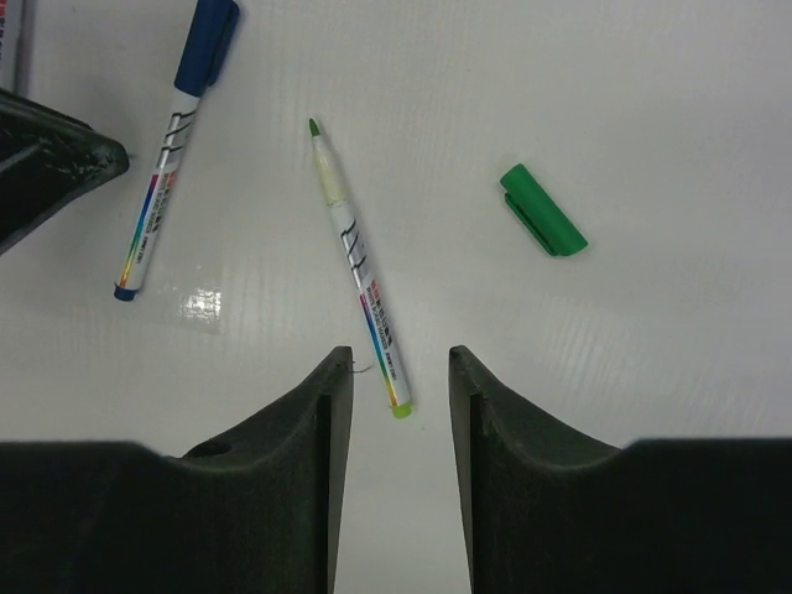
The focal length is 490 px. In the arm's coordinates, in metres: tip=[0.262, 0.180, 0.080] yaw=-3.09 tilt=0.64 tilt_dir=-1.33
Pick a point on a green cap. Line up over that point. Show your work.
Green cap: pixel (529, 201)
Spot straight below the gripper: (423, 299)
Error right in the picture ≈ 0.042 m
Error up in the picture ≈ 0.043 m
Picture right, in the arm's axes = (cos(yaw), sin(yaw)) = (cos(-3.09), sin(-3.09)) = (-0.999, -0.052)
Picture up, in the arm's axes = (-sin(yaw), cos(yaw)) = (0.052, -0.999)
Move = error right × picture right + error up × picture up = 0.042 × (-0.999, -0.052) + 0.043 × (0.052, -0.999) = (-0.040, -0.045) m
New position = tip + move = (0.262, 0.180) + (-0.040, -0.045) = (0.222, 0.135) m
Length of the move = √((-0.040)² + (-0.045)²) = 0.060 m
Lined up before the move (within 0.02 m)? 0.060 ≥ 0.02, so no
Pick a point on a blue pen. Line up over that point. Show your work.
Blue pen: pixel (207, 56)
Spot straight below the gripper: (423, 299)
Error right in the picture ≈ -0.084 m
Error up in the picture ≈ 0.098 m
Picture right, in the arm's axes = (cos(yaw), sin(yaw)) = (cos(-3.09), sin(-3.09)) = (-0.999, -0.052)
Picture up, in the arm's axes = (-sin(yaw), cos(yaw)) = (0.052, -0.999)
Move = error right × picture right + error up × picture up = -0.084 × (-0.999, -0.052) + 0.098 × (0.052, -0.999) = (0.089, -0.094) m
New position = tip + move = (0.262, 0.180) + (0.089, -0.094) = (0.351, 0.086) m
Length of the move = √(0.089² + (-0.094)²) = 0.129 m
Lined up before the move (within 0.02 m)? 0.129 ≥ 0.02, so no
